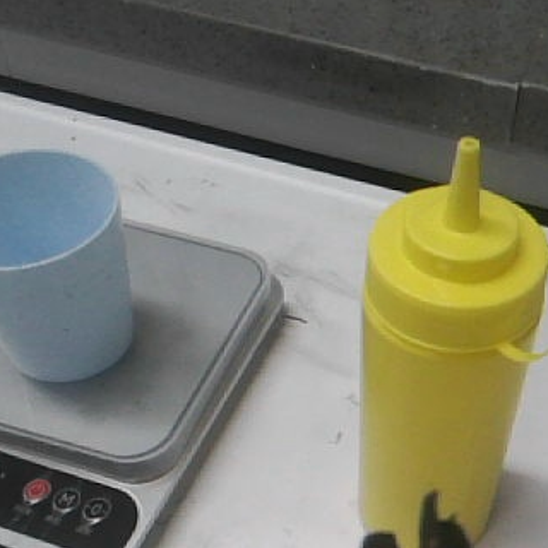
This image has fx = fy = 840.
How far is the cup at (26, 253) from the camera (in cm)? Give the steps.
Real span ≈ 9.7 cm
Opposite edges: (14, 152), (41, 378)
Span in pixels = √((41 − 14)² + (378 − 152)²) = 228 px
Distance from the camera = focal length × real span ÷ span in pixels = 840 × 9.7 ÷ 228 = 35.7 cm
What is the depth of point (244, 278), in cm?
43.8
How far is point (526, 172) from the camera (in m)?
0.523
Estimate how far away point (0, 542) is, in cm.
35.1
